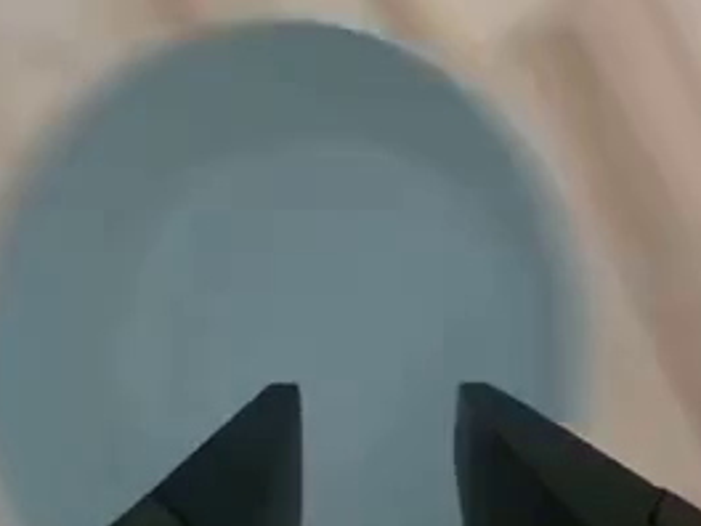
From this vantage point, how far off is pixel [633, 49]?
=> 32.1 centimetres
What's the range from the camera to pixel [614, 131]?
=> 31.8 centimetres
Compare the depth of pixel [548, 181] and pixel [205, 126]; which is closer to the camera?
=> Pixel [205, 126]
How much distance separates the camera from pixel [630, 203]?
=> 31.3 centimetres
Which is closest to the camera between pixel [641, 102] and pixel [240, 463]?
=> Pixel [240, 463]
